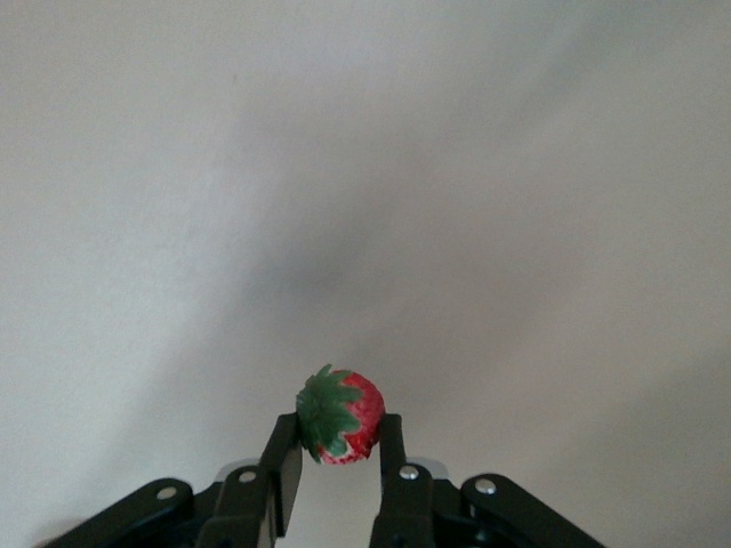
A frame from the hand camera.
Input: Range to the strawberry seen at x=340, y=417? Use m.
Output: Depth: 0.151 m.
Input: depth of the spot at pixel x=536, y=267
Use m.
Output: 0.317 m or so.
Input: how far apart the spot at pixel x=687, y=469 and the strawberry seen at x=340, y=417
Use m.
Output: roughly 0.422 m
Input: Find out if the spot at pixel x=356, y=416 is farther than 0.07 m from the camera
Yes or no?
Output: Yes.
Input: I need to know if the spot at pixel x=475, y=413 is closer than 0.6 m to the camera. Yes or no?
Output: Yes.
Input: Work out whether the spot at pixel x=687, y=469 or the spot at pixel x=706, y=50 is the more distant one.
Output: The more distant is the spot at pixel x=687, y=469.
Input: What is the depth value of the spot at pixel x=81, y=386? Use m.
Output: Roughly 0.378 m from the viewpoint.
